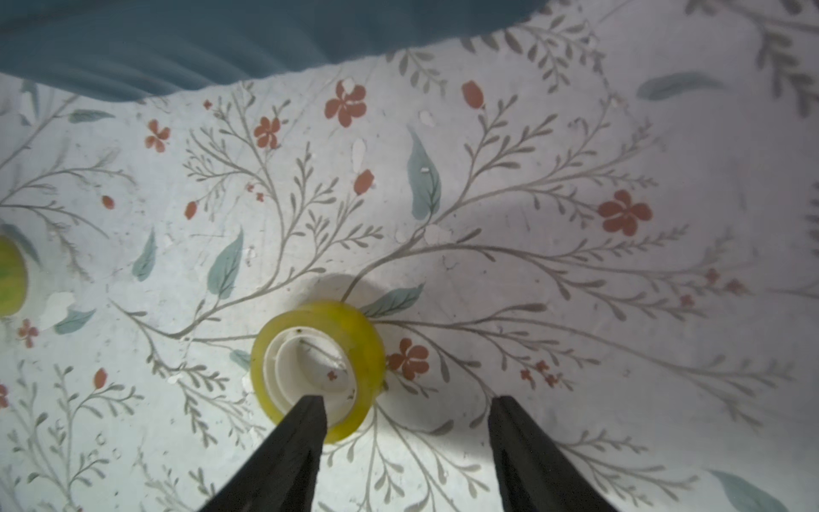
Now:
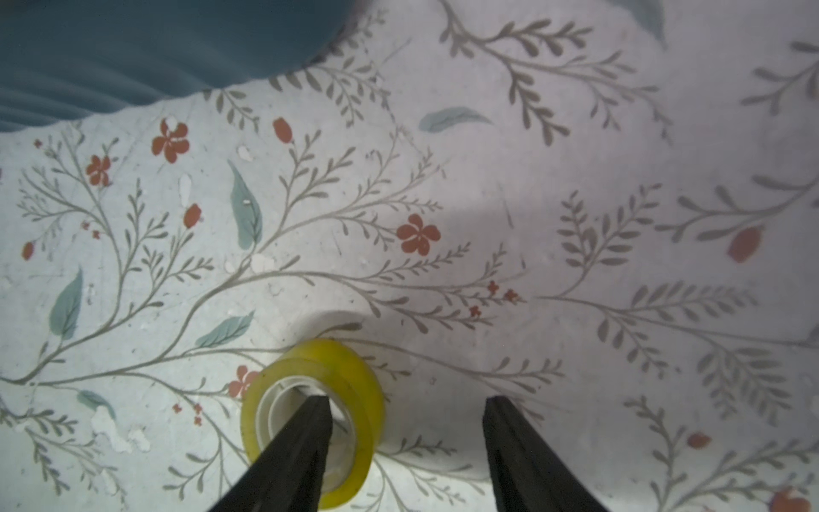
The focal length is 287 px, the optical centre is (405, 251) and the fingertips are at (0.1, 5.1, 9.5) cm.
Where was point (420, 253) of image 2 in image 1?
[625, 233]
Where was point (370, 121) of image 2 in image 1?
[577, 87]
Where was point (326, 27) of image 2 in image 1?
out of view
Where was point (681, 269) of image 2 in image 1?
out of view
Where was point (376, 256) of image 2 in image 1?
[571, 234]
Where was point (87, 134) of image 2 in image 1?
[258, 96]
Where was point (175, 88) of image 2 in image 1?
[357, 50]
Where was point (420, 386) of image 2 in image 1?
[611, 376]
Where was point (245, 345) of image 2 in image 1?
[412, 318]
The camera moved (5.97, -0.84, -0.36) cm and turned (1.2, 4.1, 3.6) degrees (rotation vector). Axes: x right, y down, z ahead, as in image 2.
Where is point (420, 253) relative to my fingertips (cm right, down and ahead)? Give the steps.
Match in image 1: (625, 233)
Lens distortion: small
With the camera's turn undone = (625, 233) rotated by (-1.2, -4.1, -3.6) degrees = (592, 227)
Shift in x = 592 − 420 = 172 px
Pixels from centre = 592 − 405 = 187 px
Depth = (focal length × move right − pixels from centre × move ahead) / shift = (287 × 5.97 − 187 × (-0.36)) / 172 = (1713.39 − (-67.32)) / 172 = 1780.71 / 172 = 10.4 cm
Right of the camera = (x − centre x) × depth / focal length = (420 − 405) × 10.4 / 287 = 0.5 cm
Down from the camera = (y − centre y) × depth / focal length = (253 − 251) × 10.4 / 287 = 0.1 cm
From the fingertips = (right, down, depth) − fingertips = (0.5, 0.1, 10.4) − (0.1, 5.1, 9.5) = (0.4, -5.0, 0.9) cm
If I closed now, would that point be between the fingertips? no
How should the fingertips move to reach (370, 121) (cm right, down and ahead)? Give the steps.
Match in image 1: (577, 87)
Lens distortion: small
With the camera's turn undone = (577, 87) rotated by (-1.2, -4.1, -3.6) degrees = (539, 91)
Shift in x = 539 − 370 = 169 px
Pixels from centre = 539 − 405 = 134 px
Depth = (focal length × move right − pixels from centre × move ahead) / shift = (287 × 5.97 − 134 × (-0.36)) / 169 = (1713.39 − (-48.24)) / 169 = 1761.63 / 169 = 10.4 cm
Right of the camera ≈ -1.3 cm
Down from the camera ≈ -4.4 cm
From the fingertips = (right, down, depth) − fingertips = (-1.3, -4.4, 10.4) − (0.1, 5.1, 9.5) = (-1.4, -9.5, 0.9) cm
If I closed now, would that point be between the fingertips? no
